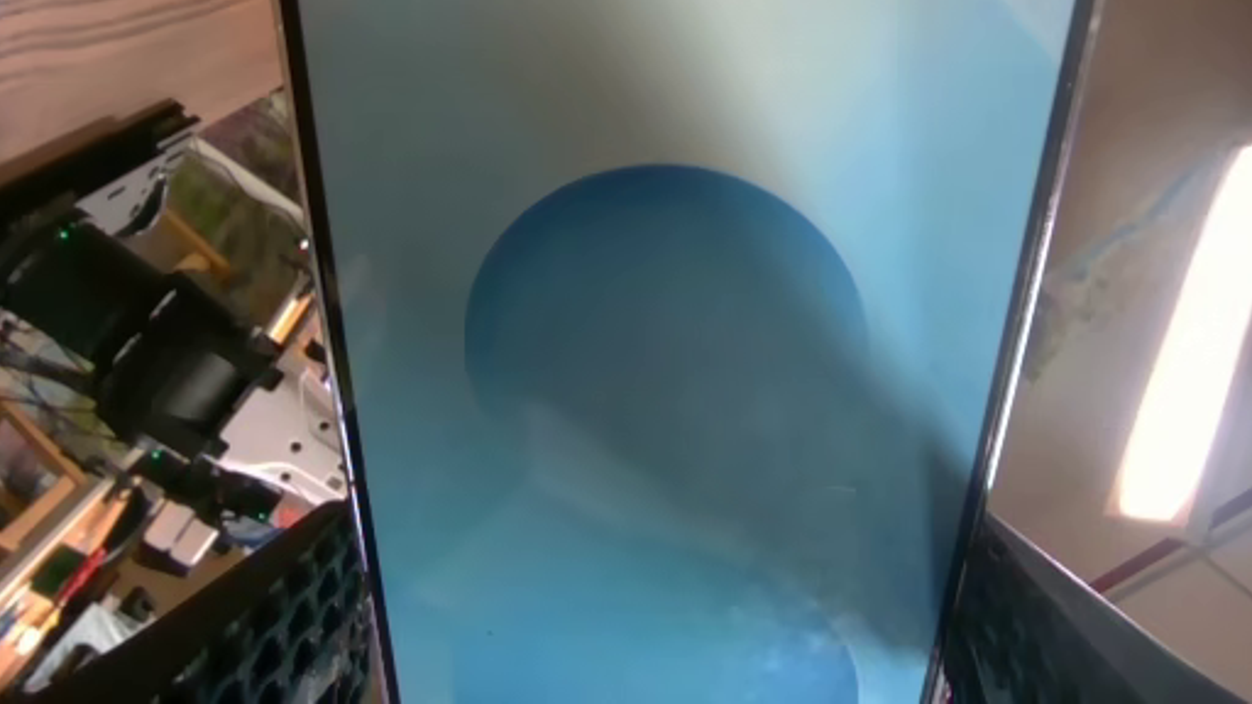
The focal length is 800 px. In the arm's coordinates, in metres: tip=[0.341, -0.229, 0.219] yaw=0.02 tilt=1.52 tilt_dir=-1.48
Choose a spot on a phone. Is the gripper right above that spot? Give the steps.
Phone: pixel (673, 289)
Where the gripper would land: (634, 535)
Offset right in the image ~ 0.029 m
Offset up in the image ~ 0.004 m
Image right, in the arm's axes = (cos(yaw), sin(yaw)) = (cos(0.02), sin(0.02)) = (1.000, 0.020)
Image up, in the arm's axes = (-sin(yaw), cos(yaw)) = (-0.020, 1.000)
Move = offset right * image right + offset up * image up = 0.029 * (1.000, 0.020) + 0.004 * (-0.020, 1.000) = (0.029, 0.005) m
New position = tip + move = (0.341, -0.229) + (0.029, 0.005) = (0.370, -0.224) m
Distance to move = sqrt(0.029**2 + 0.005**2) = 0.029 m
Lined up (within 0.02 m)? 0.029 >= 0.02, so no
